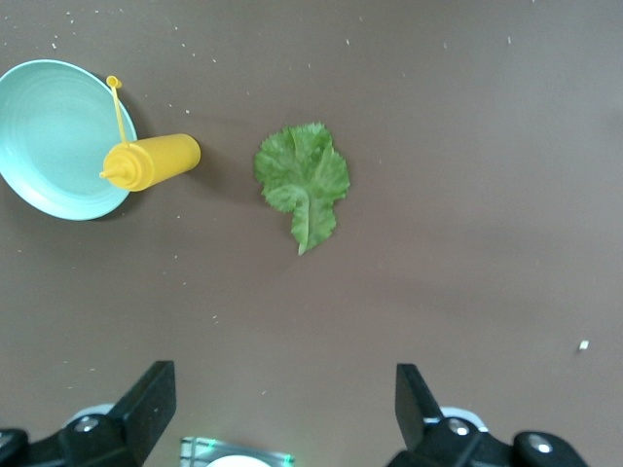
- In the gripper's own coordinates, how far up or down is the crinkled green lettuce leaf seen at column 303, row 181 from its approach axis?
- 9.1 cm up.
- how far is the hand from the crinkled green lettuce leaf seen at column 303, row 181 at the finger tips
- Approximately 34.7 cm.
